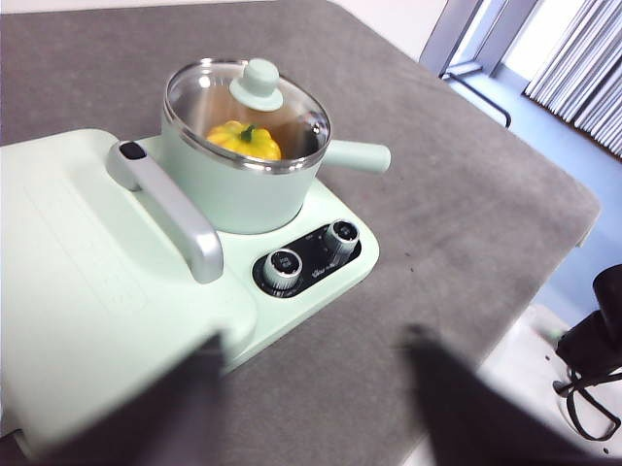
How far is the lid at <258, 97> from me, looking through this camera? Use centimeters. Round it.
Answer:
39
